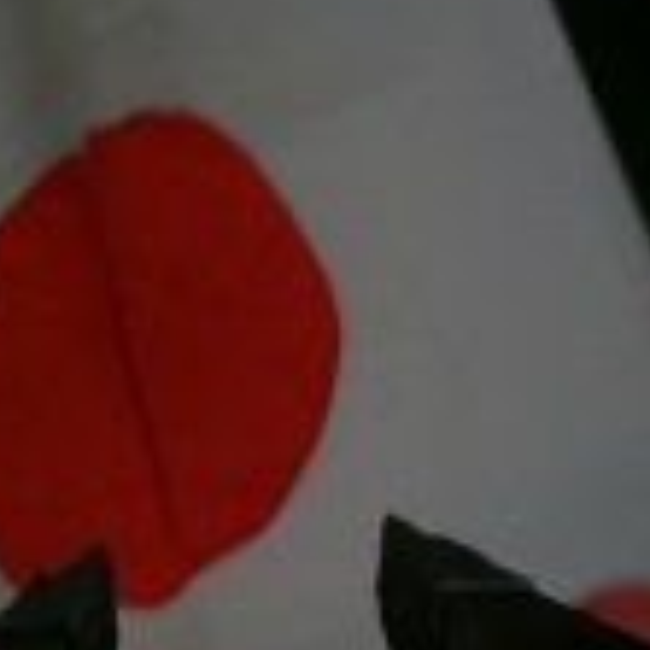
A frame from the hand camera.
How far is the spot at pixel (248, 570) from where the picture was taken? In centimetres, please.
26.6 cm
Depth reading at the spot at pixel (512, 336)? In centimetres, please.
28.2 cm
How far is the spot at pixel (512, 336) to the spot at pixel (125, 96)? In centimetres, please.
14.2 cm
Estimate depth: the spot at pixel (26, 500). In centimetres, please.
27.4 cm
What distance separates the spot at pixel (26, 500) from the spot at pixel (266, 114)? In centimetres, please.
12.2 cm
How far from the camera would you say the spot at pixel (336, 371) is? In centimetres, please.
28.1 cm
